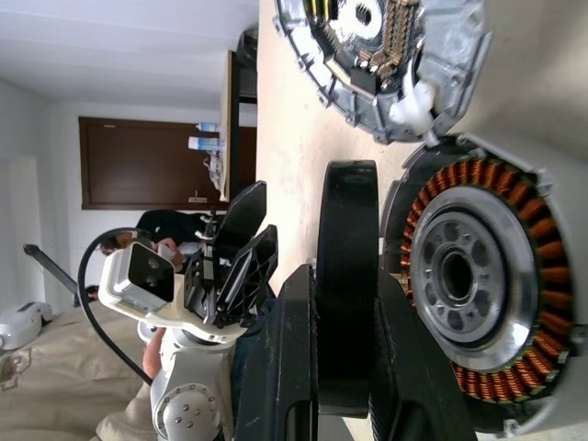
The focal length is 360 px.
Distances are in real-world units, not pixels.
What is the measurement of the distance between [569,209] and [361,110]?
0.079m

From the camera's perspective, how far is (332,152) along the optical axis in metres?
0.298

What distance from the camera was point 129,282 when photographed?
9.31 inches

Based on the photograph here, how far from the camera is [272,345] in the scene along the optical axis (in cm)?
6.5

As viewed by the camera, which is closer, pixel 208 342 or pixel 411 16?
pixel 411 16

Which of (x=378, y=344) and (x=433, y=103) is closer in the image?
(x=378, y=344)

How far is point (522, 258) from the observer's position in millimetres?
96

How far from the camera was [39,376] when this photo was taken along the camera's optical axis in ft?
2.676

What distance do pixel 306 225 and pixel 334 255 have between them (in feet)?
1.016

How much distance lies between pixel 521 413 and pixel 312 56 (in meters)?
0.140

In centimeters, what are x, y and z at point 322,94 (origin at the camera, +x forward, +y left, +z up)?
(15.6, -1.4, 5.5)

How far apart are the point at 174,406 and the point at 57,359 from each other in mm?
729

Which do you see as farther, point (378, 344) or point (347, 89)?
point (347, 89)

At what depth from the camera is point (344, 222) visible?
8.1 centimetres

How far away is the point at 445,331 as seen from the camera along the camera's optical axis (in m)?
0.124

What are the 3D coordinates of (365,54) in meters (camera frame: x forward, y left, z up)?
(0.127, -0.026, 0.059)

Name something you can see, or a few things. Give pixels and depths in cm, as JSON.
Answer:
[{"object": "black spoked rotor", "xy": [346, 275], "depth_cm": 7.6}, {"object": "silver hub", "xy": [458, 275], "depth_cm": 12.1}]

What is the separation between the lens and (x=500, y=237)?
10.1 cm
